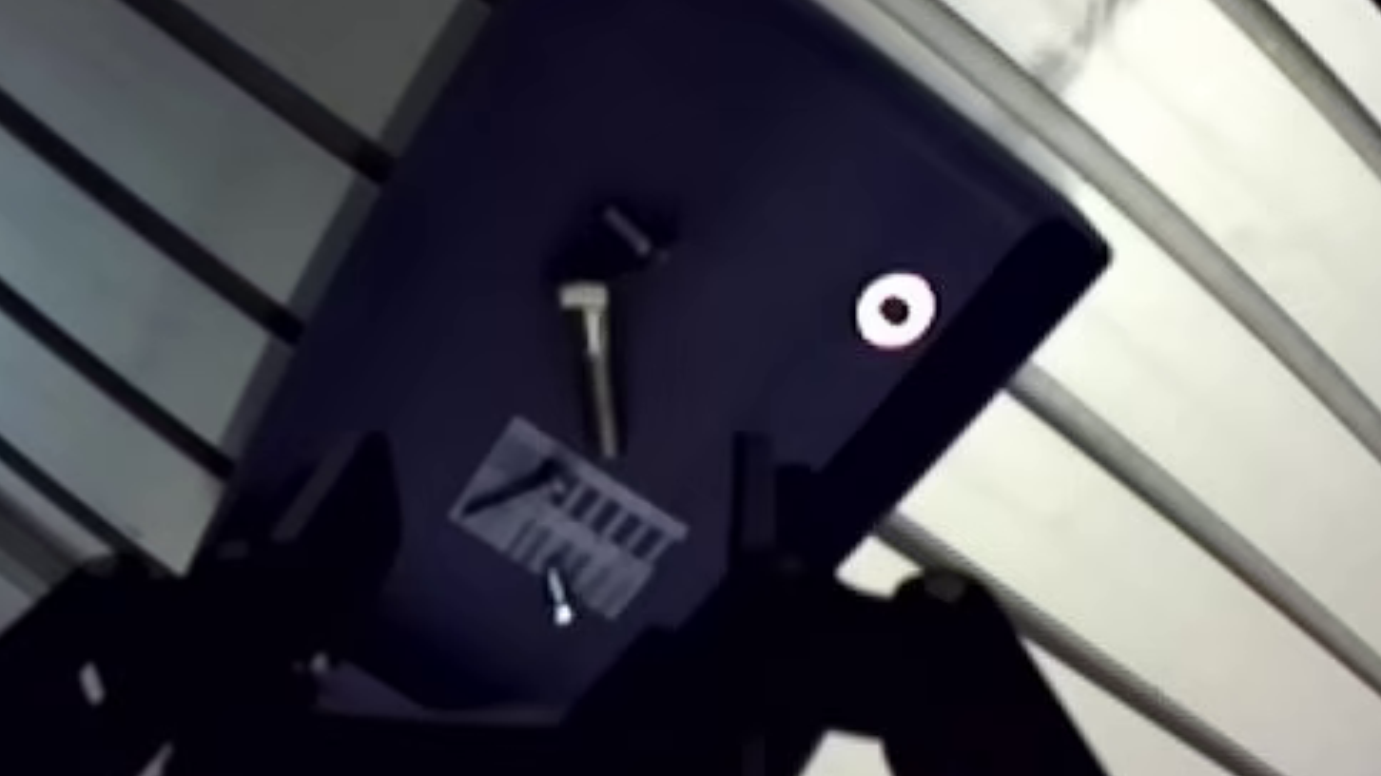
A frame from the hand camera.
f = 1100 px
Operator: From where this photo was taken, how far away is the small white washer in millimetres?
Robot: 241 mm
Operator: Jaw opening for the small white washer in millimetres?
Robot: 17 mm
